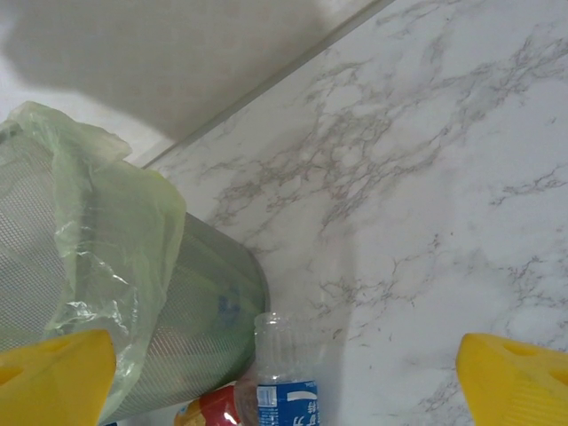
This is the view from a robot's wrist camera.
Between the spot at pixel (511, 195) and the spot at pixel (180, 110), the one that comes first in depth is the spot at pixel (511, 195).
Between the spot at pixel (310, 24) and the spot at pixel (266, 255), the one that comes first in depth is the spot at pixel (266, 255).
The camera sees the spot at pixel (524, 136) at a depth of 38 centimeters.
